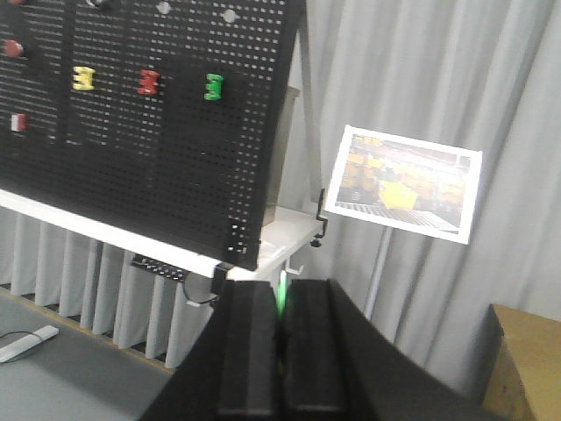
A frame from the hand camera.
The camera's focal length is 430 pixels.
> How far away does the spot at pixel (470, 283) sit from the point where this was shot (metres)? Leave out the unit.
1.42
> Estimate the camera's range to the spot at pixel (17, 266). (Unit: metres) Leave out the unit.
2.01
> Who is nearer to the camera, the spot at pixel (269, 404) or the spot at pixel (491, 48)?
spot at pixel (269, 404)
